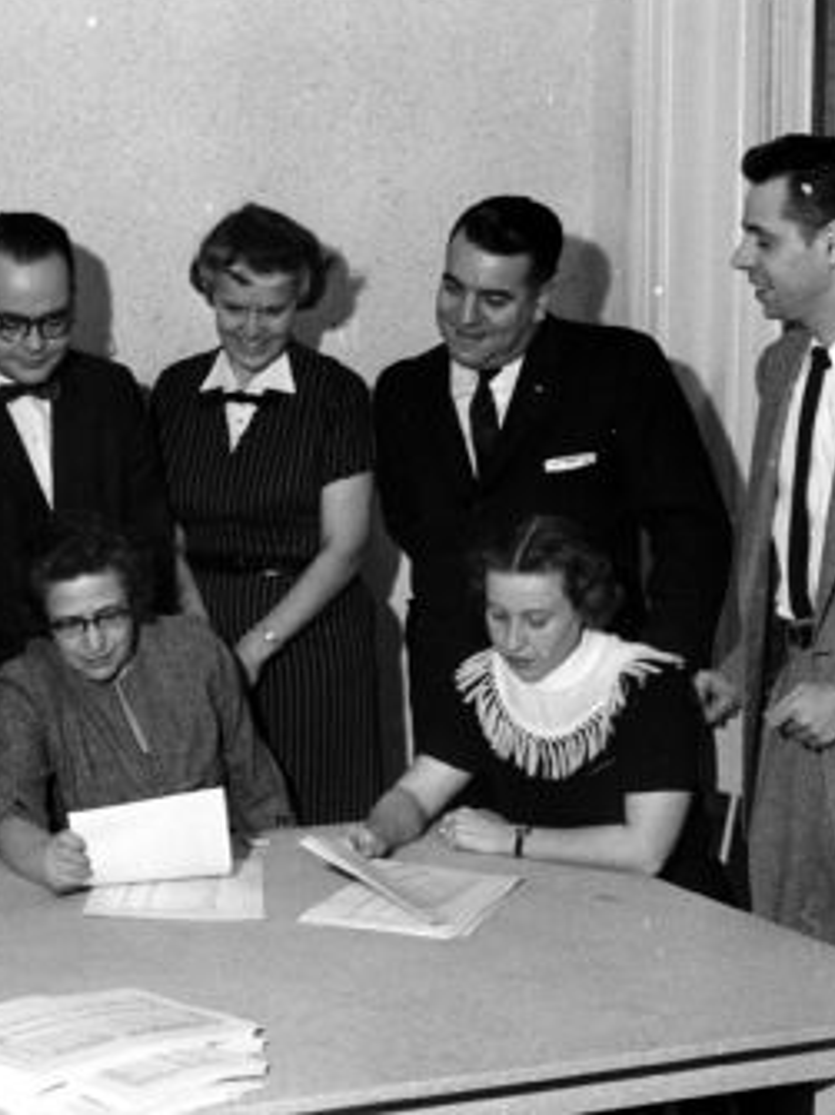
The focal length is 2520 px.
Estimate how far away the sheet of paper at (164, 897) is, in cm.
319.9
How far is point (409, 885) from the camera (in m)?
3.199
